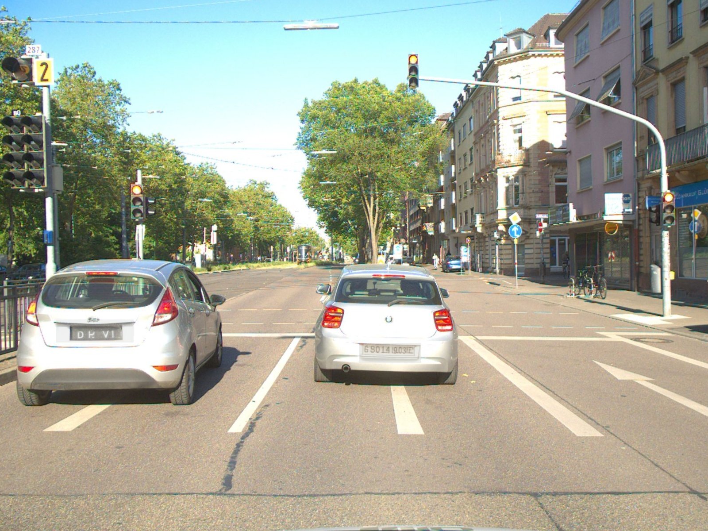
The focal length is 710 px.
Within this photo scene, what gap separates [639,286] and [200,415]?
2490 cm

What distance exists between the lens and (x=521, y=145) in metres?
51.5

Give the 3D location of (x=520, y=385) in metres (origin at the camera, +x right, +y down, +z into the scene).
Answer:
(2.04, 1.41, 8.71)

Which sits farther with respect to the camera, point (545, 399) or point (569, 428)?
point (545, 399)

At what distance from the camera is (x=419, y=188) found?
6899cm

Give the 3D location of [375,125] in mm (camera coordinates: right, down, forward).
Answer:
(1950, -12036, 64237)

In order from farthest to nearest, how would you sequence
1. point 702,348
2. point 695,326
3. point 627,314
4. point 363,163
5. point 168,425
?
point 363,163, point 627,314, point 695,326, point 702,348, point 168,425

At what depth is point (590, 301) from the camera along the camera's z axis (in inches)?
935

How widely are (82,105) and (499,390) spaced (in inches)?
2426

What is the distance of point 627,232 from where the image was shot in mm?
29704

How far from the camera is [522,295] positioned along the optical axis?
28131mm

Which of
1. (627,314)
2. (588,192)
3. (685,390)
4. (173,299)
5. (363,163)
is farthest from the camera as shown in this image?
(363,163)

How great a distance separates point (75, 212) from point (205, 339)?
68.7 m

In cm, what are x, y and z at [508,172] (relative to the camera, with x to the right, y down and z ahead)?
(1139, -657, 5242)

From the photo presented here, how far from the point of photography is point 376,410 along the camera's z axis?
7.60 metres

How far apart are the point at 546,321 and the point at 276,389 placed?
10580 mm

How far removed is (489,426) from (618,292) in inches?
903

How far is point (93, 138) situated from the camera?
6512 cm

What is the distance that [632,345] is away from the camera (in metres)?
12.7

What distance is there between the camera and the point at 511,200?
5231 cm

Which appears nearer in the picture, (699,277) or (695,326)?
(695,326)

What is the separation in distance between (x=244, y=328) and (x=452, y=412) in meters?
8.30

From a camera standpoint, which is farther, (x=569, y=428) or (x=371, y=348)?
(x=371, y=348)
